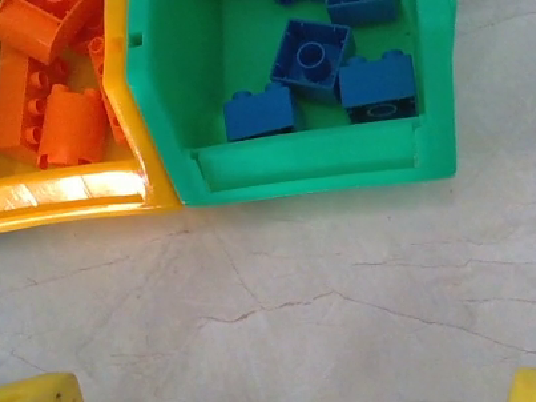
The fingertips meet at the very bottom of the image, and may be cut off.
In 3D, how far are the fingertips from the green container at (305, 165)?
The gap is 139 millimetres.

